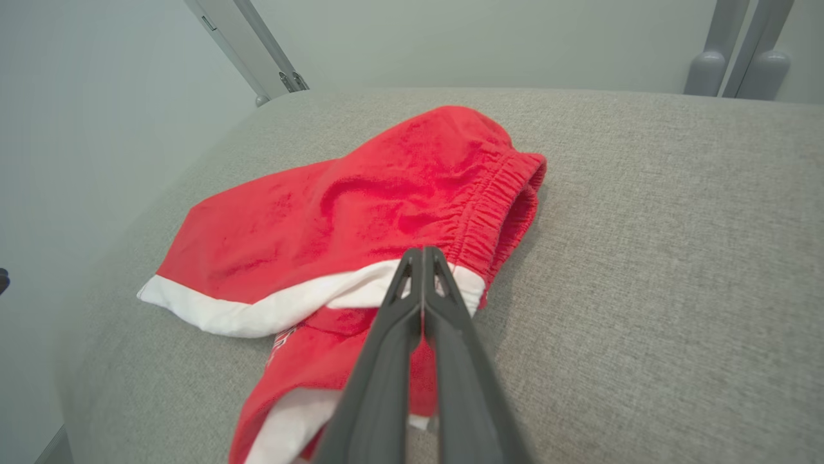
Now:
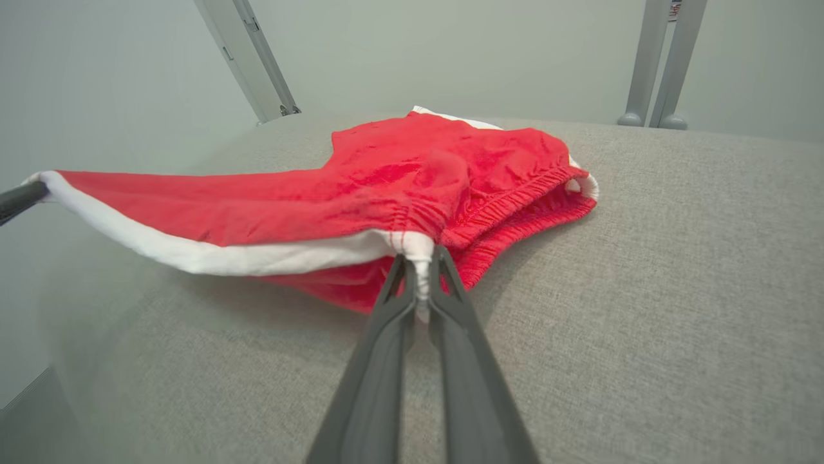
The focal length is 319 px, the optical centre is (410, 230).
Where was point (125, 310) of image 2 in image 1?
[109, 396]
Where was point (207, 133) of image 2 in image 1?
[204, 120]
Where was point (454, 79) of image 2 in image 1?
[471, 23]
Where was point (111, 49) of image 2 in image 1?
[79, 45]
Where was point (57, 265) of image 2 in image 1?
[58, 315]
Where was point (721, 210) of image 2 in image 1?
out of view
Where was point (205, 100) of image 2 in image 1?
[194, 83]
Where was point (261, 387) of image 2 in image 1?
out of view
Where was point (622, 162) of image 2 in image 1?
[739, 194]
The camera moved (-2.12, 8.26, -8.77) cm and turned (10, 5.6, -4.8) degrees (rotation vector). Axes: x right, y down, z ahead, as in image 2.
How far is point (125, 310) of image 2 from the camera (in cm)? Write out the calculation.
Same point in image 1: (109, 396)
Lens distortion: too large to triangulate
Estimated depth ≈ 29.2 cm
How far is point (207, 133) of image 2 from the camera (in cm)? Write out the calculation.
Same point in image 1: (204, 120)
Lens distortion: small
Without the rotation = (204, 120) rotated by (-10, -5.6, 4.8) degrees = (177, 156)
Disparity in x = 177 − 207 = -30 px
Pixels from centre = 177 − 410 = -233 px
Depth = (focal length × move right − pixels from centre × move ahead) / disparity = (319 × (-2.12) − (-233) × (-8.77)) / (-30) = (-676.28 − 2043.41) / (-30) = -2719.69 / (-30) = 90.7 cm
